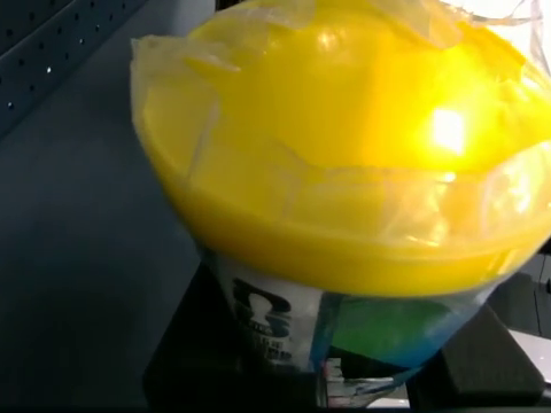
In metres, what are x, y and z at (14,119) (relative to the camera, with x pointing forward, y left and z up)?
(0.305, 0.206, 0.068)

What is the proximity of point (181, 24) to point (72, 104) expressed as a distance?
0.546 ft

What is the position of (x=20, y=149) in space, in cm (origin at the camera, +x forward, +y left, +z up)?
(29.4, 19.4, 4.3)

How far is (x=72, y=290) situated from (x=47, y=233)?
0.152 ft

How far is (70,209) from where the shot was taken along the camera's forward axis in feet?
0.87

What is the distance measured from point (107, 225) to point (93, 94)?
5.65 inches

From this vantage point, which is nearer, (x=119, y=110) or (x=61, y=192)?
(x=61, y=192)

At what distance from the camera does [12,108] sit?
302 mm

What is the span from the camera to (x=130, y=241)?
259 millimetres

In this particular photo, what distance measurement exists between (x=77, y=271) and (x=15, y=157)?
0.11m

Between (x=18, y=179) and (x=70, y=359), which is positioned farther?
(x=18, y=179)

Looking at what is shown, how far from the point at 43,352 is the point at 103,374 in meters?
0.04

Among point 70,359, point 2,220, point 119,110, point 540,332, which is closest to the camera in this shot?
point 70,359

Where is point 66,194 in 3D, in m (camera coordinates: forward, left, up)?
(0.274, 0.149, 0.008)

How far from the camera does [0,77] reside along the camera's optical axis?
0.28 meters

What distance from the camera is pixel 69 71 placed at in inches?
13.82

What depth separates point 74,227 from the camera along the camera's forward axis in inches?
10.20

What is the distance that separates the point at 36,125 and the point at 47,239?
11.3cm

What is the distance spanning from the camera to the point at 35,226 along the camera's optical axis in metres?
0.26

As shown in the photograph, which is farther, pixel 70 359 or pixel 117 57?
pixel 117 57

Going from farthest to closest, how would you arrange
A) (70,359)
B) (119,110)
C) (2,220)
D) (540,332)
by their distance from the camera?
(540,332)
(119,110)
(2,220)
(70,359)

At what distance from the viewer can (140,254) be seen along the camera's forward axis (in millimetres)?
255

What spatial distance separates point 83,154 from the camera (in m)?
0.30
